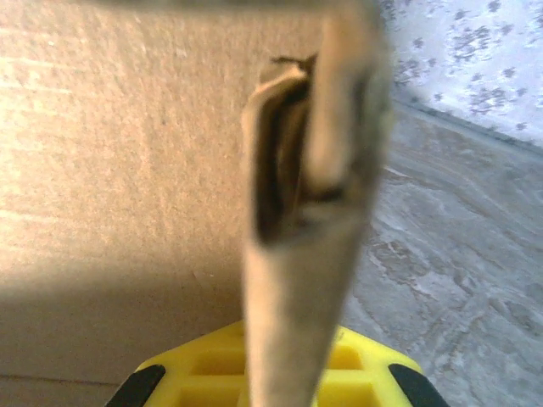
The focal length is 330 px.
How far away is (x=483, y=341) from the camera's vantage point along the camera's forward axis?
0.33m

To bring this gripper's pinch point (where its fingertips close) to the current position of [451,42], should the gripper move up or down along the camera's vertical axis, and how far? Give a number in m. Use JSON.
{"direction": "up", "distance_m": 0.237}

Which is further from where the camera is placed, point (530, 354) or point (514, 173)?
point (514, 173)

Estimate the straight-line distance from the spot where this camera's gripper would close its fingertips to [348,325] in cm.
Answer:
26.3

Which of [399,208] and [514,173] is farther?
[514,173]

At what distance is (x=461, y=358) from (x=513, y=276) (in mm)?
115

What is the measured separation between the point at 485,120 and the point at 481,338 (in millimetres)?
305

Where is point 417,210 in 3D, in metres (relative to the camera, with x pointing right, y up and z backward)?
(0.175, -0.008, -0.398)

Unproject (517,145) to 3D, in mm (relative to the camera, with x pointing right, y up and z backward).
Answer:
(342, 82, -457)

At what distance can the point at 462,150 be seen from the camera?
44.7 centimetres

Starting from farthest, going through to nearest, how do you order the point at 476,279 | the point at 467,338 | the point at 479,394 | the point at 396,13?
the point at 396,13 > the point at 476,279 > the point at 467,338 > the point at 479,394

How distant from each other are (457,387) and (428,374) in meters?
0.03

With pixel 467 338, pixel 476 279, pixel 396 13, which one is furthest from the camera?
pixel 396 13

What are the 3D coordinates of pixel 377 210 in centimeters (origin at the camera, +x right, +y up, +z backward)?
(12.6, -0.8, -39.6)

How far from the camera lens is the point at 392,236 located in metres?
0.38

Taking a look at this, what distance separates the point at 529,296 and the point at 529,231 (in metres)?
0.08

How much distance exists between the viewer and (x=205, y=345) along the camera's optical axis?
0.07 m

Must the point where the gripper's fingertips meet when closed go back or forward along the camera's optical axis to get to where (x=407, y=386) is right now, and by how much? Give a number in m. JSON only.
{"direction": "back", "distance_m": 0.037}

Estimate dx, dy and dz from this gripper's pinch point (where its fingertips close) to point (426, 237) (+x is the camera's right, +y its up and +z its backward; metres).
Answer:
(0.176, -0.004, -0.288)

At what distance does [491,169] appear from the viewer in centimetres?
43.3

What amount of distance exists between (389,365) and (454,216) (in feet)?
1.27

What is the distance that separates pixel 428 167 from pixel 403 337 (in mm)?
221

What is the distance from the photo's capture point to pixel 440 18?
0.40m

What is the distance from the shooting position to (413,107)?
0.48 metres

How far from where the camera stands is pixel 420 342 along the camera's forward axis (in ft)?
1.06

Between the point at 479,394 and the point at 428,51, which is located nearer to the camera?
the point at 479,394

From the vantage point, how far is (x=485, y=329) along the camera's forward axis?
333mm
